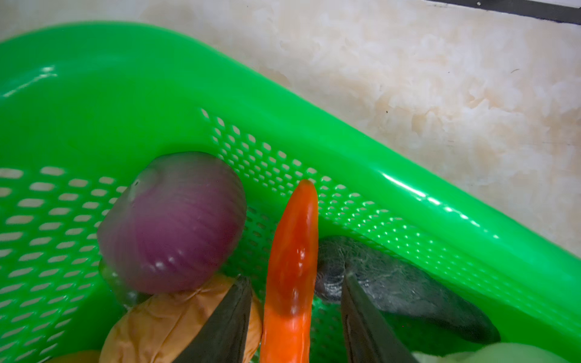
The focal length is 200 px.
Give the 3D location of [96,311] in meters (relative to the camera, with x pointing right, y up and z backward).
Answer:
(-0.131, -0.086, -0.134)

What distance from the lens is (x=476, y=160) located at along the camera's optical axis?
0.190 m

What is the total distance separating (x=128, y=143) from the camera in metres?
0.100

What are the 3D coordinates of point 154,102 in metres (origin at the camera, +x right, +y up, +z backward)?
(-0.058, 0.027, -0.084)

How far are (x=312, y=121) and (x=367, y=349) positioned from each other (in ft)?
0.236

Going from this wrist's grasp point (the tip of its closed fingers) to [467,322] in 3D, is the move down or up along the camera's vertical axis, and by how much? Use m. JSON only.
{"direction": "down", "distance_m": 0.043}

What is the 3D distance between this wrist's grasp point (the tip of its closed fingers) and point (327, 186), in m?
0.048

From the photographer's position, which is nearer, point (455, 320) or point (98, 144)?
point (98, 144)

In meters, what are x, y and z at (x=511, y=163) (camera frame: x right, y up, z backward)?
(0.209, 0.008, -0.195)

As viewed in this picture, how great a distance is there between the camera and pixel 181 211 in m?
0.095

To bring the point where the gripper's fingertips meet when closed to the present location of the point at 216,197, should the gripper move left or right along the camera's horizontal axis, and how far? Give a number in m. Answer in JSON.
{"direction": "left", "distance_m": 0.038}

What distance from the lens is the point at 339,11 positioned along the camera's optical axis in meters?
0.187

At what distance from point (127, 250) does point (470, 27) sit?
325mm

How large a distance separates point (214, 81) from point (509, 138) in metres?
0.269

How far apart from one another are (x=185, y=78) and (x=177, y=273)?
0.080 meters

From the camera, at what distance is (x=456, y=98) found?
194 mm

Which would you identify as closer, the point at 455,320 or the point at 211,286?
the point at 211,286

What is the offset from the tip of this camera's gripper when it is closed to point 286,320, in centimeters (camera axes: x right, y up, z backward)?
(-0.2, -1.4, -0.1)

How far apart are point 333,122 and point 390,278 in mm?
106

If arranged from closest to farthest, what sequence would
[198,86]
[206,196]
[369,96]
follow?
[198,86], [206,196], [369,96]

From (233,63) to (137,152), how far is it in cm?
7.5

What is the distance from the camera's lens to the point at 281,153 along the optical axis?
8.9 centimetres

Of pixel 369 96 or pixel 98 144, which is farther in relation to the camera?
pixel 369 96

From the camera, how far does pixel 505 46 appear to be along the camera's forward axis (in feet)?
0.678

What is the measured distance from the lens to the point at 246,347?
110 millimetres

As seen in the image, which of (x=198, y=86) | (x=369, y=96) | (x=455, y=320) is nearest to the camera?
(x=198, y=86)

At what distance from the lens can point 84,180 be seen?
0.329 ft
